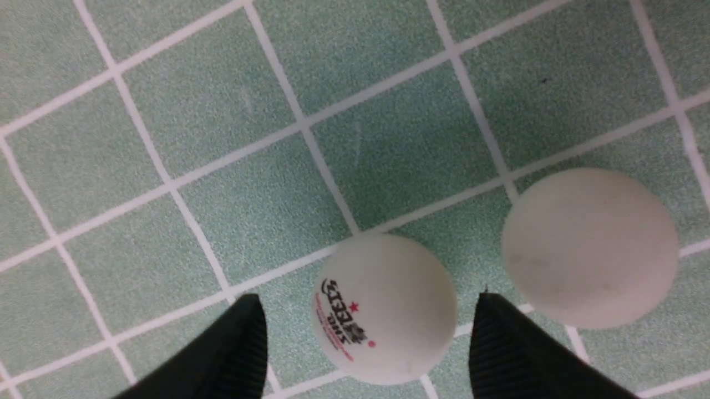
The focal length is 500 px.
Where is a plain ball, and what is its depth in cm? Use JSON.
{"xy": [591, 246], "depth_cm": 11.1}
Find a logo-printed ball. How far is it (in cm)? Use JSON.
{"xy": [382, 310], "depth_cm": 11.8}
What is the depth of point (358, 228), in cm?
15.5
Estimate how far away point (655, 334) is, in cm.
14.8
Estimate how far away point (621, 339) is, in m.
0.150
